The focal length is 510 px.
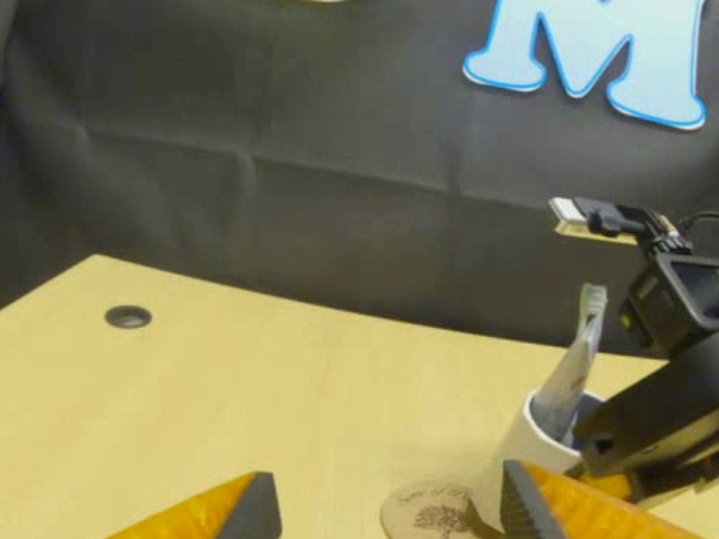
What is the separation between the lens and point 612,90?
0.745m

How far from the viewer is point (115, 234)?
885mm

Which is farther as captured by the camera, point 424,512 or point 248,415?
point 248,415

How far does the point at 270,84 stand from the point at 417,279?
45.8 cm

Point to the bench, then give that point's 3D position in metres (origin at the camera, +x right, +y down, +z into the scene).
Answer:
[164,424], at (-0.193, 0.175, 0.452)

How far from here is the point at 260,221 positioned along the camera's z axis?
85.9 centimetres

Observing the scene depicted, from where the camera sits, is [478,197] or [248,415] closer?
[248,415]

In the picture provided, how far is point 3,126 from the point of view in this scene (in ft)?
2.743

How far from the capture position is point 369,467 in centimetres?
45.1

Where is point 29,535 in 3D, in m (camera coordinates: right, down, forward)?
(-0.258, 0.235, 0.276)

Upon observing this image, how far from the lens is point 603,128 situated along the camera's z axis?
2.538 ft

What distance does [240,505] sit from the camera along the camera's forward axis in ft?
0.406

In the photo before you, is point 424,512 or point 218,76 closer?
point 424,512

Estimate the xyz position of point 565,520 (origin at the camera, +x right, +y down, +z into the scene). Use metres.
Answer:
(0.051, 0.073, 0.106)

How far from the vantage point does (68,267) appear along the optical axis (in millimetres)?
912

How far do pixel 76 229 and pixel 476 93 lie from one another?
0.803 metres

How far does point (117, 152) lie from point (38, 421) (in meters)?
0.618

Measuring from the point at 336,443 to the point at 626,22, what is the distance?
0.885 m

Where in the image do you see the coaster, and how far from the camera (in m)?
[440,519], 0.383 m
